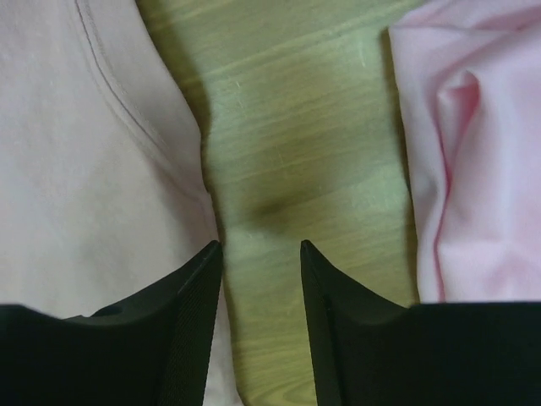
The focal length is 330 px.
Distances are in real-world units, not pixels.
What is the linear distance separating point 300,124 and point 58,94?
119 mm

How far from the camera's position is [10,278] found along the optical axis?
0.20 metres

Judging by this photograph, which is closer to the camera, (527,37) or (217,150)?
(527,37)

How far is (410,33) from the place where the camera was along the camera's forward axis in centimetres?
12.6

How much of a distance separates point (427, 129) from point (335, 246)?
72 millimetres

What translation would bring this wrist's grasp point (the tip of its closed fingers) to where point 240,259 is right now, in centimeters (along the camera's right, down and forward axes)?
(-1.2, 1.0, 3.2)

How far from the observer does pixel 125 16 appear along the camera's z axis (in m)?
0.15

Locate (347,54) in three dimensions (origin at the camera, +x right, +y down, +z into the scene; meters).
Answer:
(0.033, -0.065, 0.144)

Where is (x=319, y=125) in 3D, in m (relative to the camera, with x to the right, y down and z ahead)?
(0.022, -0.037, 0.154)

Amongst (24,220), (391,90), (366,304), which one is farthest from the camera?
(24,220)

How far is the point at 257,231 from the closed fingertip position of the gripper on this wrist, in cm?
2.6

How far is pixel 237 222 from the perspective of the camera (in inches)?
6.85

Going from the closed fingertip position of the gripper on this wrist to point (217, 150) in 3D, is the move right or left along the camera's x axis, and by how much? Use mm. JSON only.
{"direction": "left", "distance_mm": 21}

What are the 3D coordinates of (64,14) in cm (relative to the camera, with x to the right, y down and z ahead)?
(-9.4, -8.6, 14.8)

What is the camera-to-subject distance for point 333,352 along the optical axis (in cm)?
7.0

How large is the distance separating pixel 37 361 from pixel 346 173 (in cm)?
14.1

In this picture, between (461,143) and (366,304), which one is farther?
(461,143)

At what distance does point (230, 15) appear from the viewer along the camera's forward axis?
143 millimetres

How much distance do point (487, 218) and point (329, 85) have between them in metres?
0.09

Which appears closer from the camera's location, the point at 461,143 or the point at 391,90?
the point at 461,143

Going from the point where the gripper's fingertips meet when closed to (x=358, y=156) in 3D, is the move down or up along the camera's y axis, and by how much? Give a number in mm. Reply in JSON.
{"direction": "up", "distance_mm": 43}

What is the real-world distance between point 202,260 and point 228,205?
0.184 ft

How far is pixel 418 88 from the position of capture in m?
0.13

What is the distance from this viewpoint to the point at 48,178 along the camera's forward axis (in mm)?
176

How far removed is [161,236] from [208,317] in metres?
0.08

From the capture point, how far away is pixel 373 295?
0.09m

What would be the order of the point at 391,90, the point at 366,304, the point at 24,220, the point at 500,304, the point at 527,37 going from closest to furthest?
the point at 500,304, the point at 366,304, the point at 527,37, the point at 391,90, the point at 24,220
